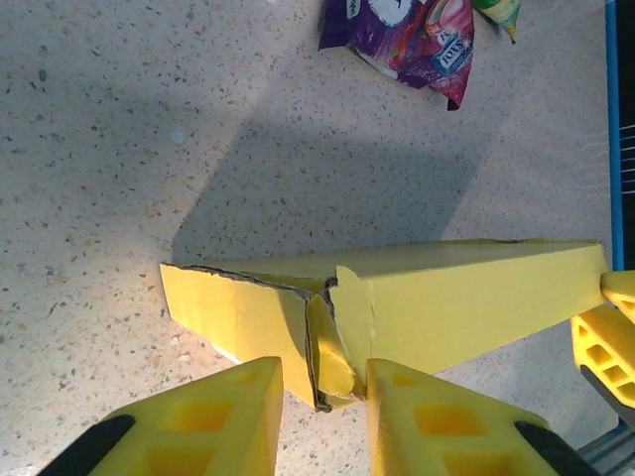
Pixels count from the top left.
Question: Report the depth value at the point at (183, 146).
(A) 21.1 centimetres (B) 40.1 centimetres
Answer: A

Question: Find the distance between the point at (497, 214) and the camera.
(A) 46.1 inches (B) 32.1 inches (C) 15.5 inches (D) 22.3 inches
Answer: C

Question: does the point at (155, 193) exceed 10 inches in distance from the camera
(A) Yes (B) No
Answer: B

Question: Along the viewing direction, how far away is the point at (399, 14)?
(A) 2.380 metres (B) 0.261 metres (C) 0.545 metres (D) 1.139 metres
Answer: B

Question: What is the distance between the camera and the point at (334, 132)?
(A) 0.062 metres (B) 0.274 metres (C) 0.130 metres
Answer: B

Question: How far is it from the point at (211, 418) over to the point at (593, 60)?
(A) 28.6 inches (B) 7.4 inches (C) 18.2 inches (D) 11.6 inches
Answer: A

